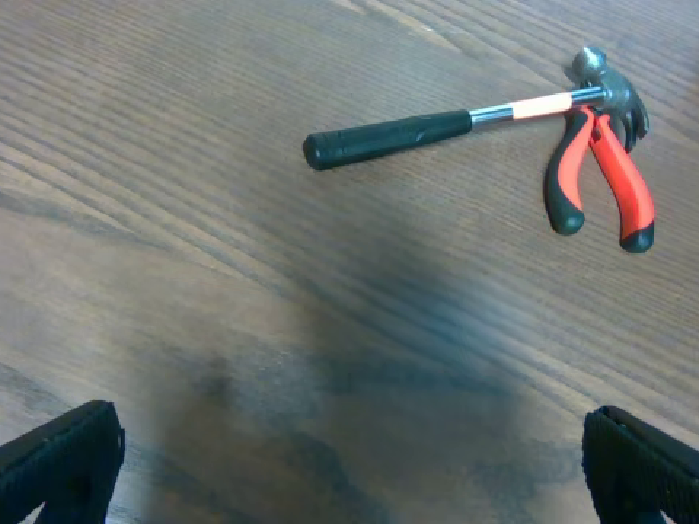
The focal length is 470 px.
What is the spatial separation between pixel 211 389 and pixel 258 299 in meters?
0.038

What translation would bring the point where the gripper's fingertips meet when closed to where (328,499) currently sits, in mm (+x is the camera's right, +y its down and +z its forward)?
(-7, 47, 65)

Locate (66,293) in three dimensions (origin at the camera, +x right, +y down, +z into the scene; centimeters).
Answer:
(-10.6, 1.2, 17.7)

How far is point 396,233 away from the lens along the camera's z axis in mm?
211

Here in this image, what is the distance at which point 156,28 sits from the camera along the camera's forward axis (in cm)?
24.3

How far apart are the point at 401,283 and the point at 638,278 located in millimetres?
116

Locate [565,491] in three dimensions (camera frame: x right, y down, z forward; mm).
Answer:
(80, 85, 172)

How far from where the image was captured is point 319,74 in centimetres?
24.6

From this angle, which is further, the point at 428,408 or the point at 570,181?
the point at 570,181

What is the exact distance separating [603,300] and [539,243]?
38 millimetres

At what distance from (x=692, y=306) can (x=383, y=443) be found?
16.2cm

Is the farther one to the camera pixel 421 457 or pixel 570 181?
pixel 570 181

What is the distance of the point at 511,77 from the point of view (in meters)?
0.269

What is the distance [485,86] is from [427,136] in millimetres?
67

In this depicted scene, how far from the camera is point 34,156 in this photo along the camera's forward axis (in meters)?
0.200

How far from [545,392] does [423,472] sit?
6.1 cm

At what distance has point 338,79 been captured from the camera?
9.73 inches

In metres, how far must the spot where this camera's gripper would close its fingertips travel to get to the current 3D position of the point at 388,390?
0.087

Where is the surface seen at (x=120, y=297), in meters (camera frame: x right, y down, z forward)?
(-0.087, 0.014, 0.180)

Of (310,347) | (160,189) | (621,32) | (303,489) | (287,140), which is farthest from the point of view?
(621,32)

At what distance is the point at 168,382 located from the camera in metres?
0.169

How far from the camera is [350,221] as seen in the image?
0.688 ft

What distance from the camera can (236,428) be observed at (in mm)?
165

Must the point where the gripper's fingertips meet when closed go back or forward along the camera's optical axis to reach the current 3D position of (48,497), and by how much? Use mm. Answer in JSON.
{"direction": "back", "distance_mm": 20}

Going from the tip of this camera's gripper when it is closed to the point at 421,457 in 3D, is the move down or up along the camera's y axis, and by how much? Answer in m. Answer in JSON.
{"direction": "down", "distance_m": 0.037}

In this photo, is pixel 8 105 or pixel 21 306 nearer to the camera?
pixel 21 306

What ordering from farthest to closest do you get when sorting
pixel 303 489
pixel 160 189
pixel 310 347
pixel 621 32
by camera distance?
pixel 621 32 > pixel 160 189 > pixel 310 347 > pixel 303 489
